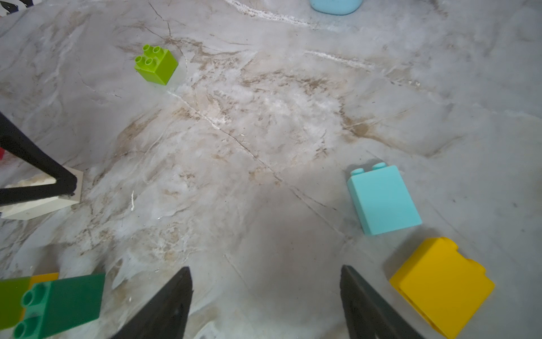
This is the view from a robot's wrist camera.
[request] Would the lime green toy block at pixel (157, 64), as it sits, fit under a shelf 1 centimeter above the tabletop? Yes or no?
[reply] no
